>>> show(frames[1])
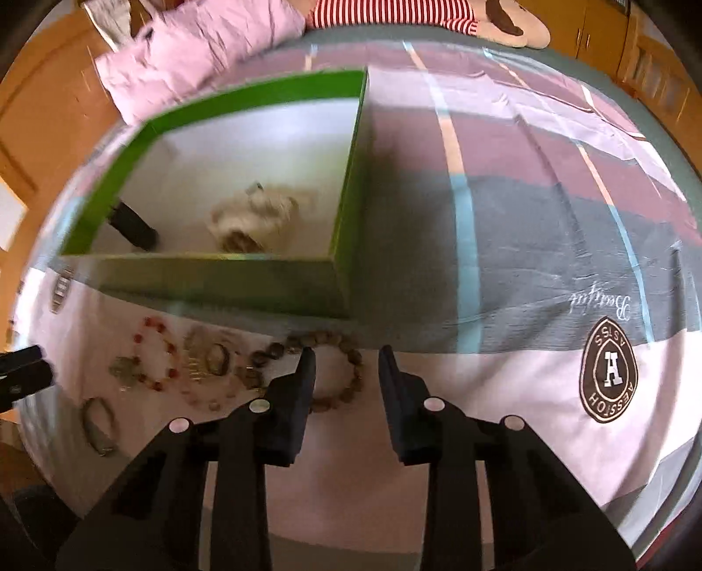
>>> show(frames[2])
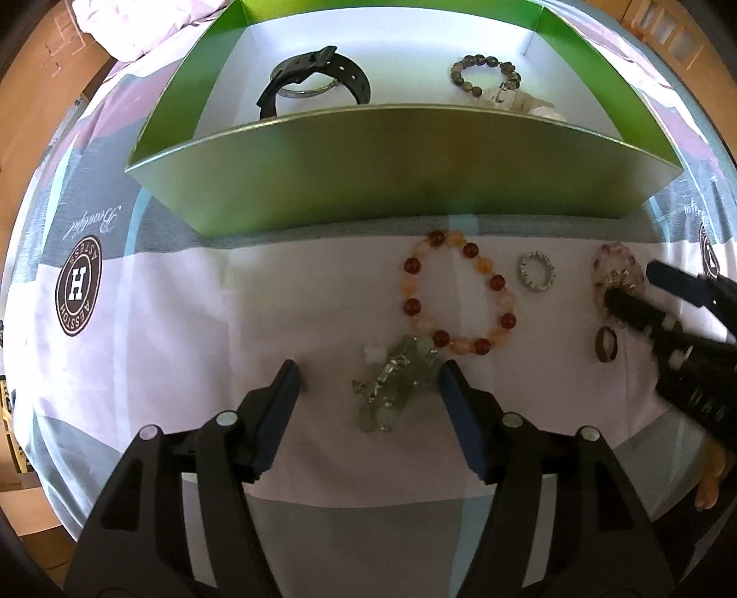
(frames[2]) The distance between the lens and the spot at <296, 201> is 11.5 cm.
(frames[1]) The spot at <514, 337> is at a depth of 15.0 cm.
